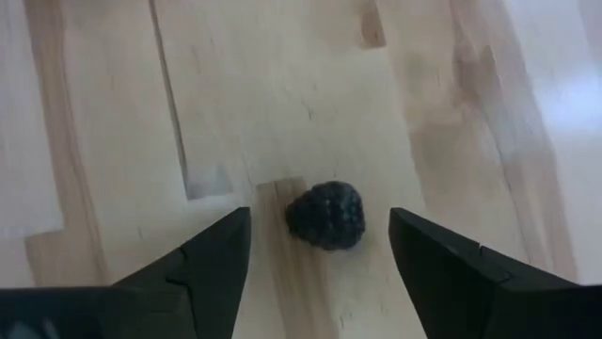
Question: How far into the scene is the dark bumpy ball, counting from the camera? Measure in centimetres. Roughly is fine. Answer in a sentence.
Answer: Its depth is about 11 cm.

